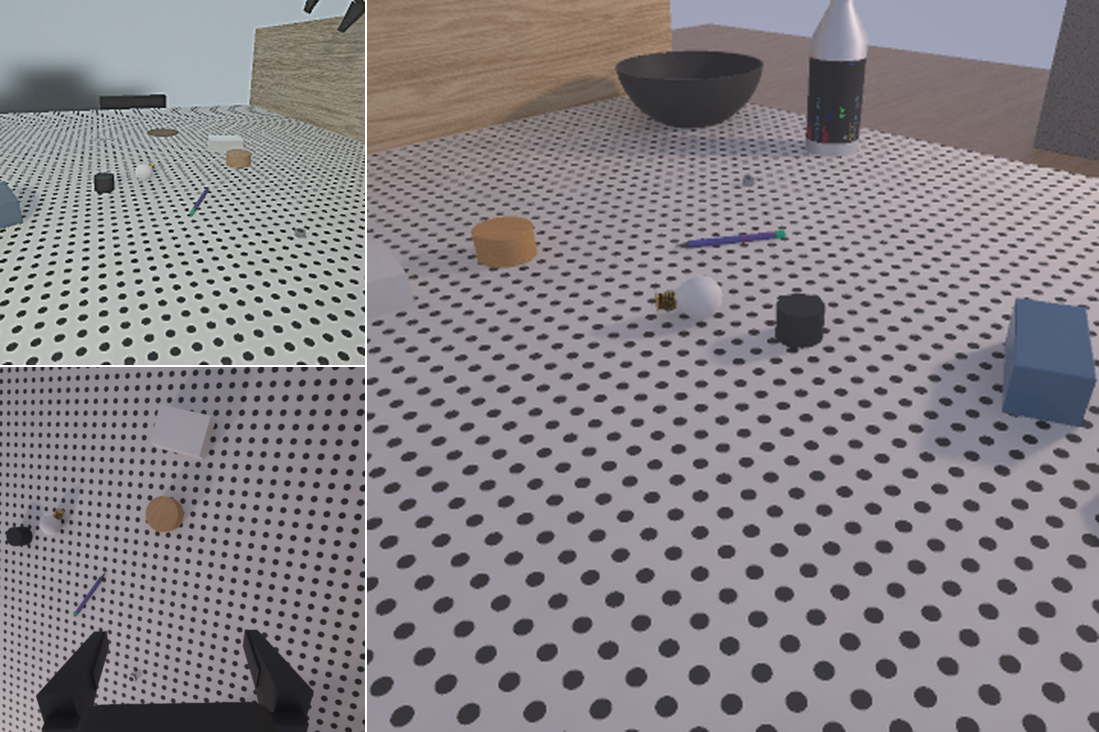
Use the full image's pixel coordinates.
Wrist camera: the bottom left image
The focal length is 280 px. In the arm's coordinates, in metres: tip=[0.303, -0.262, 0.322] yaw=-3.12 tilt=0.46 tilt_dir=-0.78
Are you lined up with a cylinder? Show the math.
Cylinder: at (164, 514)
Spot straight below the gripper: (234, 564)
Gap right in the picture ≈ -0.096 m
Gap up in the picture ≈ 0.071 m
Picture right, in the arm's axes = (cos(yaw), sin(yaw)) = (cos(-3.12), sin(-3.12)) = (-1.000, -0.022)
Picture up, in the arm's axes = (-sin(yaw), cos(yaw)) = (0.022, -1.000)
Move = gap right × picture right + gap up × picture up = -0.096 × (-1.000, -0.022) + 0.071 × (0.022, -1.000) = (0.098, -0.069) m
Goal = tip + move = (0.303, -0.262) + (0.098, -0.069) = (0.401, -0.331) m
Distance to move = √(0.098² + (-0.069)²) = 0.120 m
Lined up (within 0.02 m)? 0.120 ≥ 0.02, so no
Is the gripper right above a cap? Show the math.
Cap: at (19, 536)
Spot straight below the gripper: (234, 564)
Gap right in the picture ≈ -0.362 m
Gap up in the picture ≈ 0.037 m
Picture right, in the arm's axes = (cos(yaw), sin(yaw)) = (cos(-3.12), sin(-3.12)) = (-1.000, -0.022)
Picture up, in the arm's axes = (-sin(yaw), cos(yaw)) = (0.022, -1.000)
Move = gap right × picture right + gap up × picture up = -0.362 × (-1.000, -0.022) + 0.037 × (0.022, -1.000) = (0.363, -0.029) m
Goal = tip + move = (0.303, -0.262) + (0.363, -0.029) = (0.666, -0.291) m
Distance to move = √(0.363² + (-0.029)²) = 0.364 m
Lined up (within 0.02 m)? 0.364 ≥ 0.02, so no
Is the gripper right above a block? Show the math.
Block: at (182, 432)
Spot straight below the gripper: (234, 564)
Gap right in the picture ≈ -0.069 m
Gap up in the picture ≈ 0.181 m
Picture right, in the arm's axes = (cos(yaw), sin(yaw)) = (cos(-3.12), sin(-3.12)) = (-1.000, -0.022)
Picture up, in the arm's axes = (-sin(yaw), cos(yaw)) = (0.022, -1.000)
Move = gap right × picture right + gap up × picture up = -0.069 × (-1.000, -0.022) + 0.181 × (0.022, -1.000) = (0.073, -0.179) m
Goal = tip + move = (0.303, -0.262) + (0.073, -0.179) = (0.376, -0.441) m
Distance to move = √(0.073² + (-0.179)²) = 0.193 m
Lined up (within 0.02 m)? 0.193 ≥ 0.02, so no
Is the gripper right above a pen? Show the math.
Pen: at (89, 596)
Spot straight below the gripper: (234, 564)
Gap right in the picture ≈ -0.240 m
Gap up in the picture ≈ -0.063 m
Picture right, in the arm's axes = (cos(yaw), sin(yaw)) = (cos(-3.12), sin(-3.12)) = (-1.000, -0.022)
Picture up, in the arm's axes = (-sin(yaw), cos(yaw)) = (0.022, -1.000)
Move = gap right × picture right + gap up × picture up = -0.240 × (-1.000, -0.022) + (-0.063) × (0.022, -1.000) = (0.239, 0.068) m
Goal = tip + move = (0.303, -0.262) + (0.239, 0.068) = (0.542, -0.194) m
Distance to move = √(0.239² + 0.068²) = 0.248 m
Lined up (within 0.02 m)? 0.248 ≥ 0.02, so no
